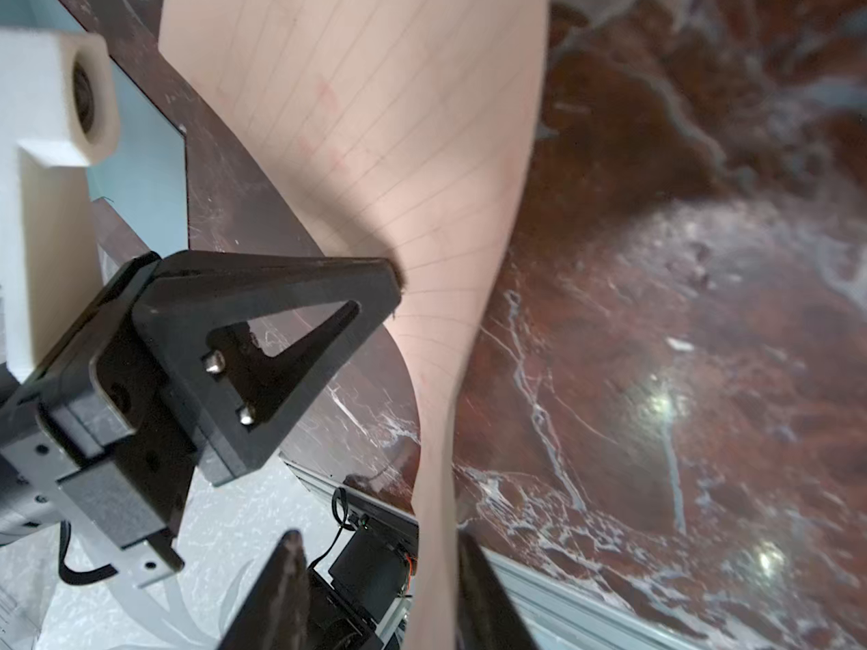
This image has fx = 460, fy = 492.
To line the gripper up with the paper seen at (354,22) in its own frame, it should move 1cm left and 9cm up.
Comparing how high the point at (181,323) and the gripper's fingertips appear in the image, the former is higher.
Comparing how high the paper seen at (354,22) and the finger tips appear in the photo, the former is higher.
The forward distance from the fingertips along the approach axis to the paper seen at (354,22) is 6cm.
